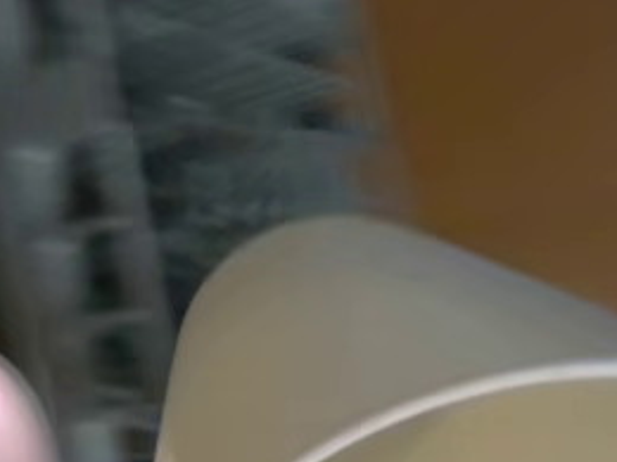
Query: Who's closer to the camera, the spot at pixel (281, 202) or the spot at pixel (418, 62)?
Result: Should be the spot at pixel (281, 202).
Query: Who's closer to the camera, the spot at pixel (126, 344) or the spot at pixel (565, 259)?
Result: Should be the spot at pixel (126, 344).
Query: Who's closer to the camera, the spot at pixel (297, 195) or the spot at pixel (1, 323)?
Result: Should be the spot at pixel (1, 323).
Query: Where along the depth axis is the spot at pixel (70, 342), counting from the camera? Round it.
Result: Roughly 0.32 m.
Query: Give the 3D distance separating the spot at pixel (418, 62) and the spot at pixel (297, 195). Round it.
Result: I get 0.29 m.
